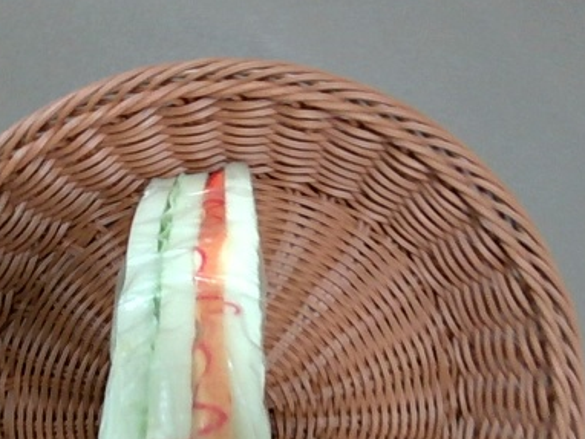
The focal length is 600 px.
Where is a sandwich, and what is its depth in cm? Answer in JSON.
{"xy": [190, 354], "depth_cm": 18.5}
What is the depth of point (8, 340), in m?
0.273
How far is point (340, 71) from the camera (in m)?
0.280
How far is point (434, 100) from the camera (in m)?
0.283
